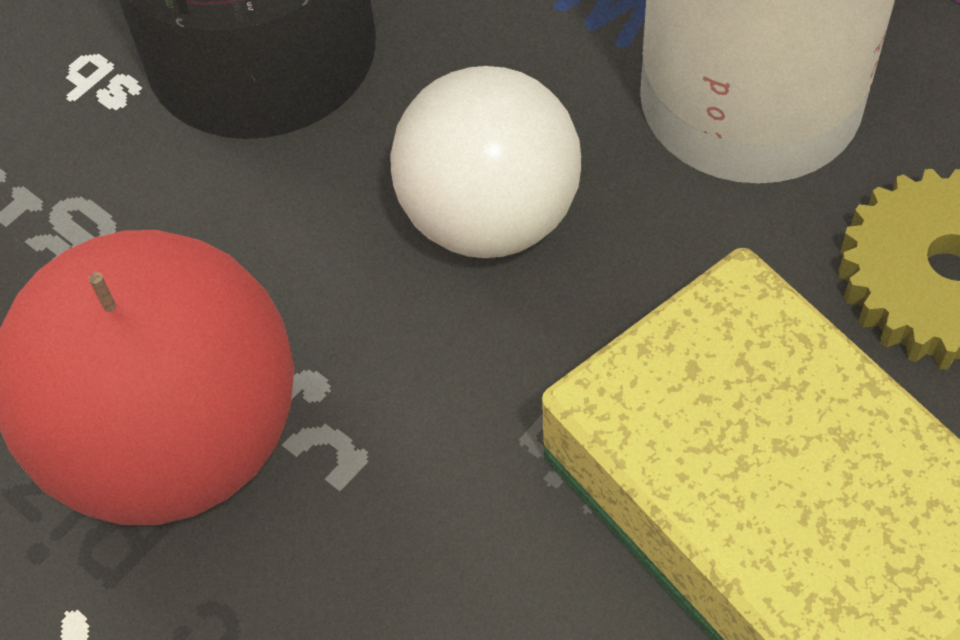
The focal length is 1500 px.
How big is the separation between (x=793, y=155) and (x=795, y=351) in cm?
6.7

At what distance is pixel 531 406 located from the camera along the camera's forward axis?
329mm

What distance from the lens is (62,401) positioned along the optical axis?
0.278 meters

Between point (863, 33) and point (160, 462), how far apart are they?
172 millimetres

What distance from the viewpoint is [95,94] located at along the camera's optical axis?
381 millimetres

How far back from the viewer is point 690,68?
0.332 meters

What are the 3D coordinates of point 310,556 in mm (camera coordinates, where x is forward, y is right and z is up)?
(314, -36, -50)

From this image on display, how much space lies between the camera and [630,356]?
0.302 m

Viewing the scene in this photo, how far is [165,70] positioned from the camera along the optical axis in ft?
1.173

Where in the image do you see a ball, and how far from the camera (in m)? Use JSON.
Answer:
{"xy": [485, 161], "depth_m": 0.316}

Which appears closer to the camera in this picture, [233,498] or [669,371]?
[669,371]

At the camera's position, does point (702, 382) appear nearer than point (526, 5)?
Yes

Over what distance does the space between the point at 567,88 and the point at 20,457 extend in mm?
163

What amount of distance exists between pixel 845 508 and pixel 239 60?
0.169 meters

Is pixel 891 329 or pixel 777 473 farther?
pixel 891 329

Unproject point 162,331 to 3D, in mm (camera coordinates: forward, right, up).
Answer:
(280, -60, -2)

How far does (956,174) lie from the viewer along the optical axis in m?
0.346

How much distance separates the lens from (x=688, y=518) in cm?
28.3
